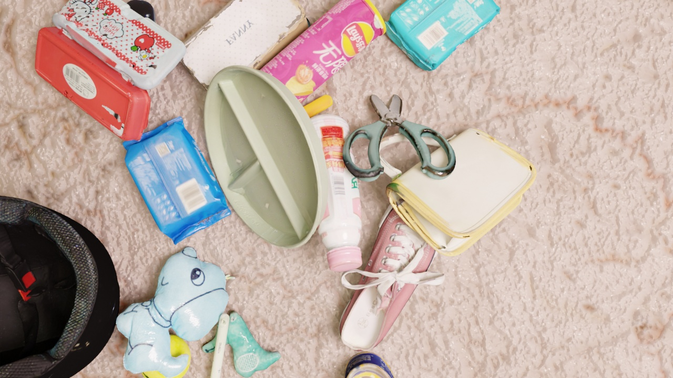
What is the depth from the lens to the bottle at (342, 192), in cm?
60.5
